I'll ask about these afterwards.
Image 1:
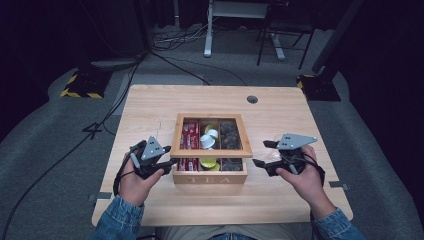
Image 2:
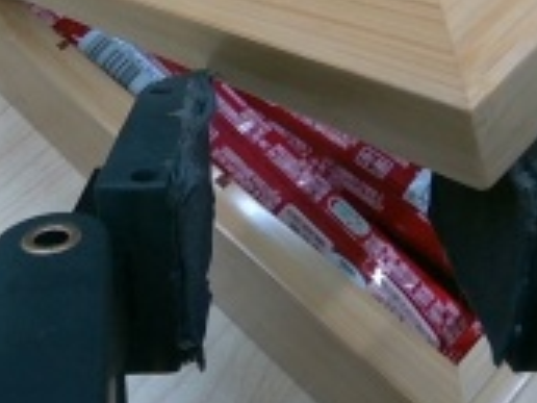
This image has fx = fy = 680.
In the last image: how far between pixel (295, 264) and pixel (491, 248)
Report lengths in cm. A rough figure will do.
Approximately 7 centimetres
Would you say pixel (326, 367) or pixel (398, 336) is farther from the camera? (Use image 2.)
Pixel (326, 367)
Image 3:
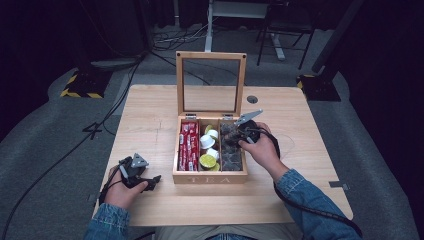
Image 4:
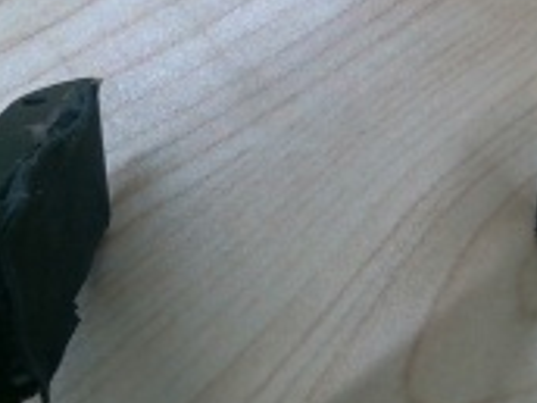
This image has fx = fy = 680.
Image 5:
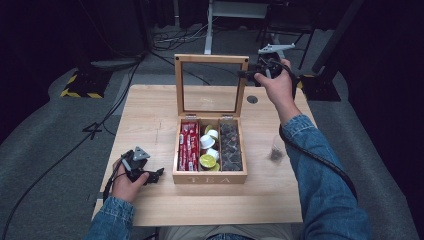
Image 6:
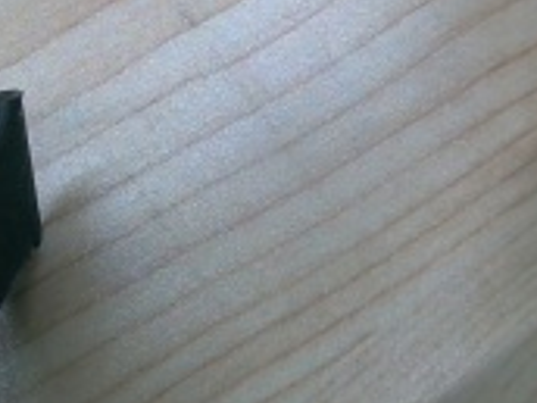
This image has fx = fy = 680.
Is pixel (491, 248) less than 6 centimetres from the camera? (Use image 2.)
No
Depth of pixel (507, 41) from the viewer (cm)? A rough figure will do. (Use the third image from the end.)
Approximately 11 centimetres
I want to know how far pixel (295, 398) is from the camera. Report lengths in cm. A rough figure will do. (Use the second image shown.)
Approximately 21 centimetres
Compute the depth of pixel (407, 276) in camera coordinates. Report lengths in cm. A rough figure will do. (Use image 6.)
Approximately 10 centimetres
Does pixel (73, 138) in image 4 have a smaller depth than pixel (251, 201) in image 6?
Yes
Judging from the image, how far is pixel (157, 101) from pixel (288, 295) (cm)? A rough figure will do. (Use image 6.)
Approximately 4 centimetres
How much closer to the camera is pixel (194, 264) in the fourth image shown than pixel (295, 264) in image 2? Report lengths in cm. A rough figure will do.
5 centimetres
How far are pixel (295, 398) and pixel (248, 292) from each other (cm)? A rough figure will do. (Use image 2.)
Approximately 5 centimetres
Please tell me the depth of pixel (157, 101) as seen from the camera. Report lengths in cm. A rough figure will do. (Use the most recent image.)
Approximately 11 centimetres
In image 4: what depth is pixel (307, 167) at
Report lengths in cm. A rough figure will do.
Approximately 11 centimetres
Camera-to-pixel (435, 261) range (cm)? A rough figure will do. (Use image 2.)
Approximately 18 centimetres
